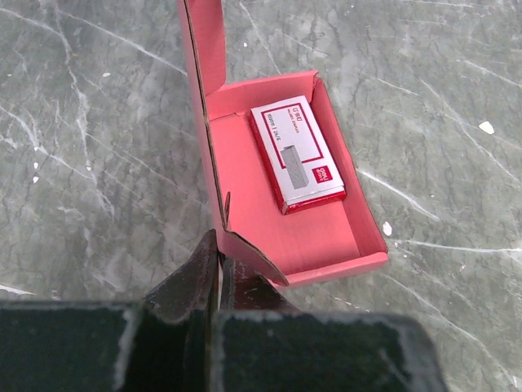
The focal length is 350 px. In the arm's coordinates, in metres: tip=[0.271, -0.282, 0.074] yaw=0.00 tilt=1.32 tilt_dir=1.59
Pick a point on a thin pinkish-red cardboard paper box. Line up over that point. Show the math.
Thin pinkish-red cardboard paper box: at (246, 204)
Going straight down, the gripper lands at: (235, 272)
Gap right in the picture ≈ 0.007 m
Gap up in the picture ≈ 0.041 m
Picture right, in the arm's axes = (cos(yaw), sin(yaw)) = (cos(0.00), sin(0.00)) = (1.000, 0.000)
Picture up, in the arm's axes = (-sin(yaw), cos(yaw)) = (0.000, 1.000)
Move = gap right × picture right + gap up × picture up = 0.007 × (1.000, 0.000) + 0.041 × (0.000, 1.000) = (0.007, 0.041) m
Goal = tip + move = (0.271, -0.282) + (0.007, 0.041) = (0.278, -0.241) m
Length of the move = √(0.007² + 0.041²) = 0.042 m
Already lined up (within 0.02 m)? 0.042 ≥ 0.02, so no
